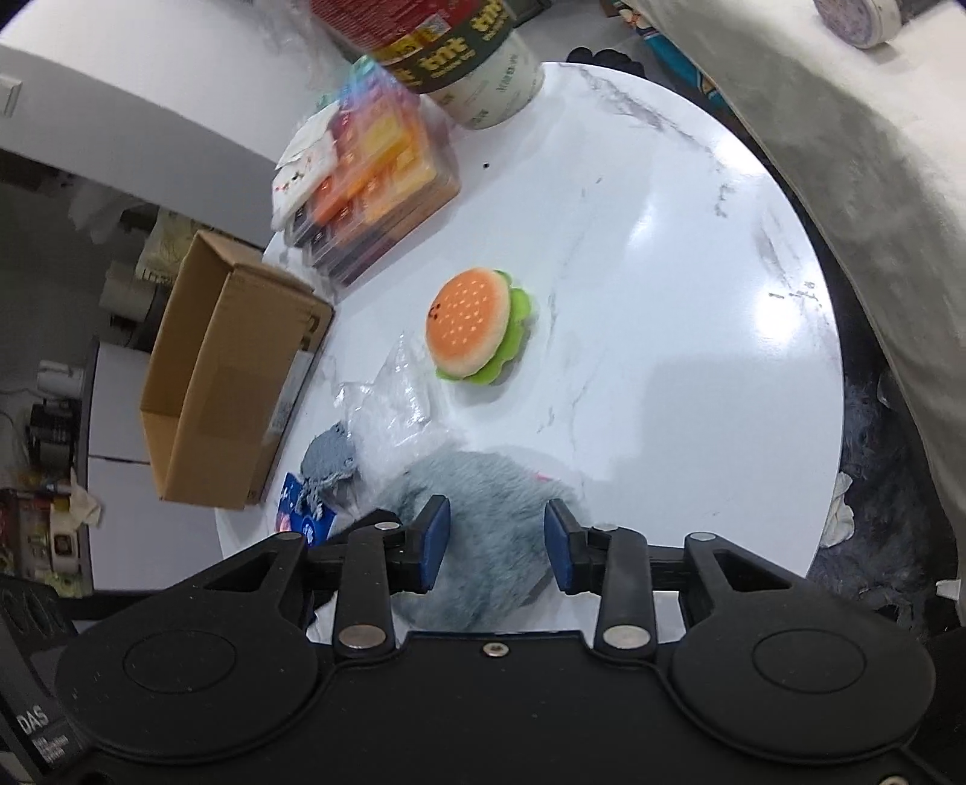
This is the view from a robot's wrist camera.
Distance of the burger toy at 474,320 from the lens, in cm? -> 22.3cm.
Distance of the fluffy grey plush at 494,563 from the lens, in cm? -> 13.2cm.
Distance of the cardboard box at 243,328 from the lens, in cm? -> 28.2cm.
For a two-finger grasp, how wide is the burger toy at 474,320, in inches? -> 2.1in.
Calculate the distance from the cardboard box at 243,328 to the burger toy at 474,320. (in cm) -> 18.0cm.
